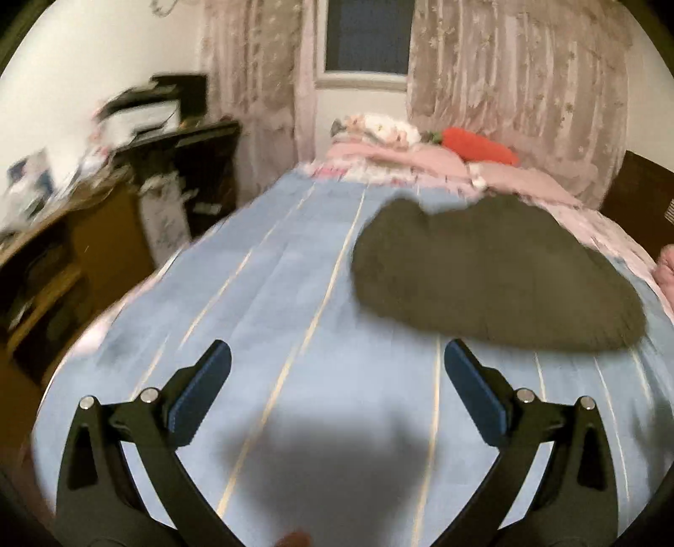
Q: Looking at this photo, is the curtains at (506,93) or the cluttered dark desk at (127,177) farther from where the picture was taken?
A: curtains
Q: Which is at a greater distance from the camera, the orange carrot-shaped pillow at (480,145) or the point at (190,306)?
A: orange carrot-shaped pillow at (480,145)
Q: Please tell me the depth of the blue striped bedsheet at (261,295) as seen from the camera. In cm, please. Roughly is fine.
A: 35
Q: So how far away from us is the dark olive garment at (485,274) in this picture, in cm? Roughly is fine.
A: 29
